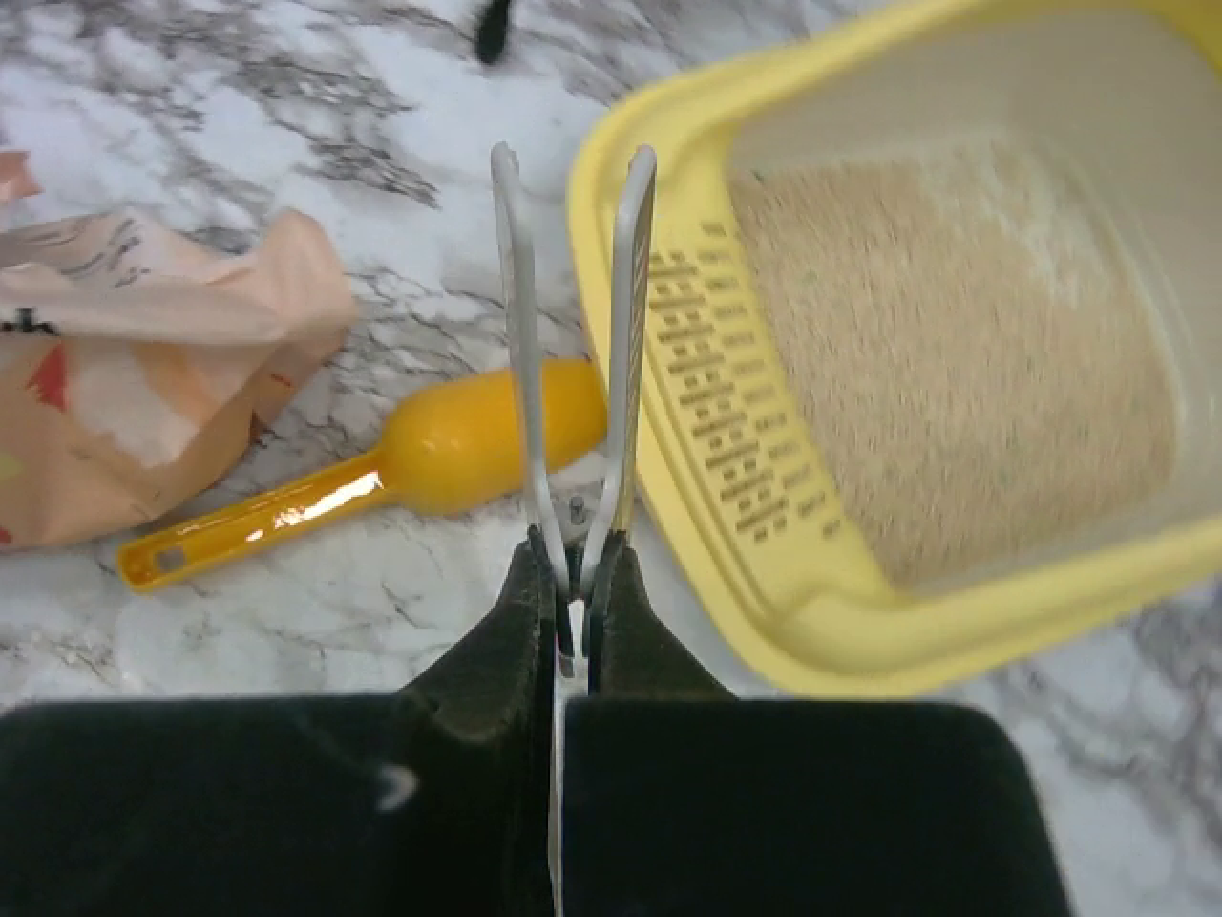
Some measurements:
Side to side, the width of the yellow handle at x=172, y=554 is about 2.2 centimetres.
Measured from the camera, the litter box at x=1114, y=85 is 40.3 centimetres away.
